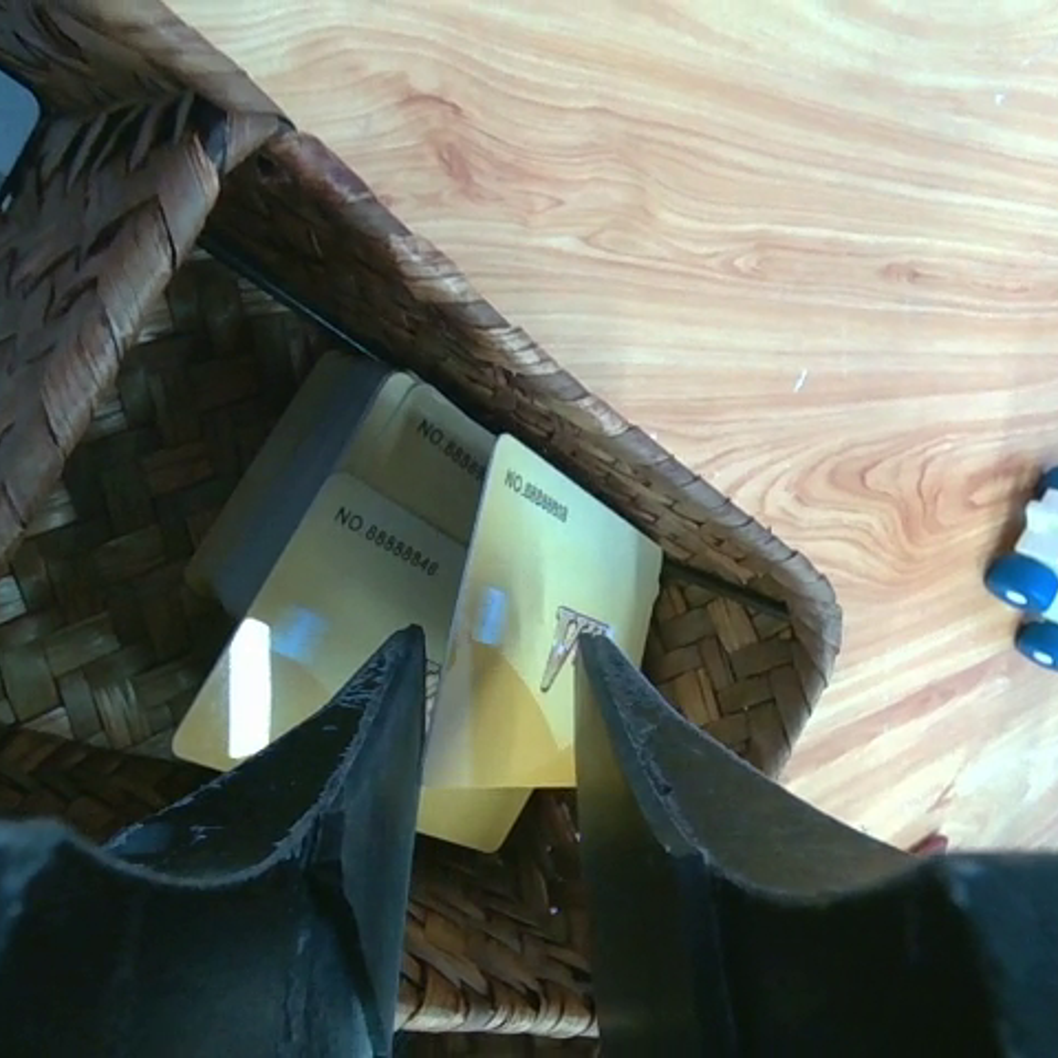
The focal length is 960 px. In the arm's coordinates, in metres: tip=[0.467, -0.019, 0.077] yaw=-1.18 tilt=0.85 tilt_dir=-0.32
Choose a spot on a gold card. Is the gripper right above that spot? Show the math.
Gold card: at (558, 560)
Where the gripper would land: (398, 595)
Gap right in the picture: about 0.034 m
Gap up in the picture: about 0.002 m
Picture right, in the arm's axes = (cos(yaw), sin(yaw)) = (cos(-1.18), sin(-1.18)) = (0.381, -0.925)
Picture up, in the arm's axes = (-sin(yaw), cos(yaw)) = (0.925, 0.381)
Move = gap right * picture right + gap up * picture up = 0.034 * (0.381, -0.925) + 0.002 * (0.925, 0.381) = (0.015, -0.031) m
Target = tip + move = (0.467, -0.019) + (0.015, -0.031) = (0.482, -0.050) m
Length of the move = sqrt(0.015^2 + (-0.031)^2) = 0.034 m
Lined up (within 0.02 m)? 0.034 >= 0.02, so no
